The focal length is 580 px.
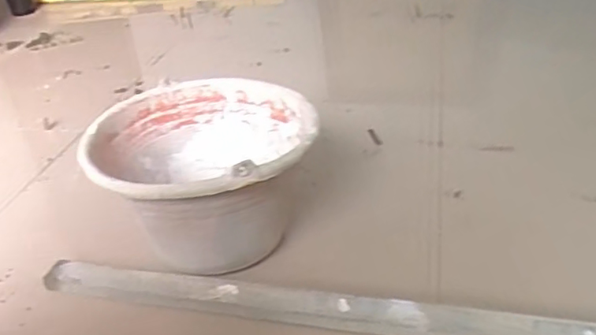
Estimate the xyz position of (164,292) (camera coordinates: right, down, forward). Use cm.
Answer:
(-14.4, 13.5, 62.5)

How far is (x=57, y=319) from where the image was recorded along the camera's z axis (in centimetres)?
62.6

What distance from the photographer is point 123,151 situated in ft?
2.280

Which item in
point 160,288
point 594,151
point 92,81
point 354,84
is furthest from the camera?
point 354,84

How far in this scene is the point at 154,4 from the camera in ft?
5.353

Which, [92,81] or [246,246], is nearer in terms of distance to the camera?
[246,246]

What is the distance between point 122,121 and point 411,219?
0.368m

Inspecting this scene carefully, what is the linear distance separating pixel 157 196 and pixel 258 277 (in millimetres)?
181

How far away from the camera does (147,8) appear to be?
1632 millimetres

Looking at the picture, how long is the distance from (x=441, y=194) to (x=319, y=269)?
20.4cm

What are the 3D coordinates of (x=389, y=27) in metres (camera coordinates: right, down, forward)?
(0.228, -0.350, 1.451)

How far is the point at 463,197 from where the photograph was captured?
76.1 cm

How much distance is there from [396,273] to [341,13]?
3.435 ft

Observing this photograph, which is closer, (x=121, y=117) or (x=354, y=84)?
(x=121, y=117)

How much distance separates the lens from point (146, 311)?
0.616 metres

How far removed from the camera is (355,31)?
148.0cm

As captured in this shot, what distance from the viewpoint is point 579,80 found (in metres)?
1.363

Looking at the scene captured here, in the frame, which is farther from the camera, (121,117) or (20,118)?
(20,118)

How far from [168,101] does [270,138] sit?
0.449 ft

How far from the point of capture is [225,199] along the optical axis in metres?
0.566

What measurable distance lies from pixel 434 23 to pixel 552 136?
0.578m

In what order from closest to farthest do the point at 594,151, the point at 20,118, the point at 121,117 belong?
the point at 121,117 → the point at 594,151 → the point at 20,118

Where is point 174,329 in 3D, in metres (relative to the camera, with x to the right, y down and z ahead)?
(-0.127, 0.167, 0.598)
